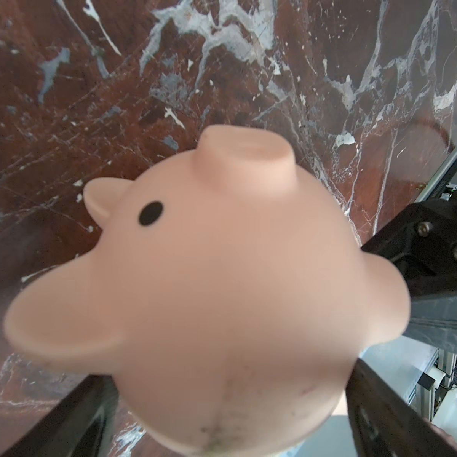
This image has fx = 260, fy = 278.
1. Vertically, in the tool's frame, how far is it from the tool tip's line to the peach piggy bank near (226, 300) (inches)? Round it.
up: 2 inches
